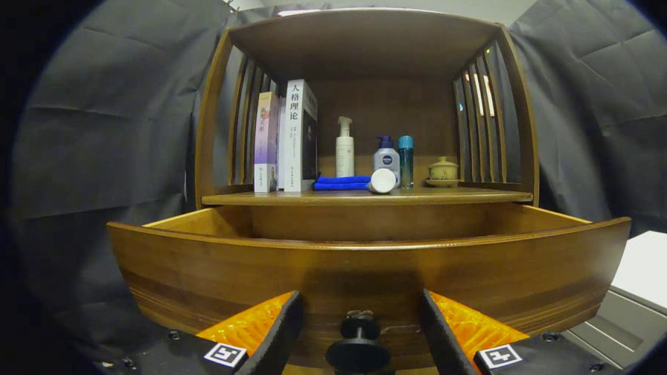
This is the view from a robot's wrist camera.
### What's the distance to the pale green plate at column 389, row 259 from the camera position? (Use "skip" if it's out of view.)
skip

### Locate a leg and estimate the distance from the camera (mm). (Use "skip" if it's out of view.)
skip

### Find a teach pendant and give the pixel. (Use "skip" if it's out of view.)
skip

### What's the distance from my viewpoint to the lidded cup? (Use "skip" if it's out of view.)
approx. 543 mm

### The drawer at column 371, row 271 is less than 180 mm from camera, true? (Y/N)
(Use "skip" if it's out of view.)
Y

